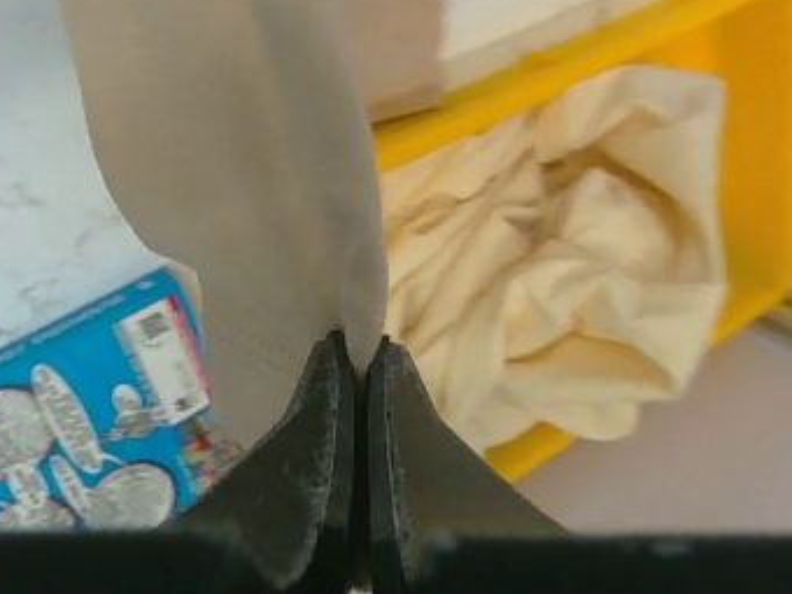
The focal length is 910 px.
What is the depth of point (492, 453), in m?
0.567
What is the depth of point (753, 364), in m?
0.647
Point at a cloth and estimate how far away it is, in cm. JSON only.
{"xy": [555, 245], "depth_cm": 44.2}
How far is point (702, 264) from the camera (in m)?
0.416
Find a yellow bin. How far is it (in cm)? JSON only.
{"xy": [758, 57], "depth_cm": 59.3}
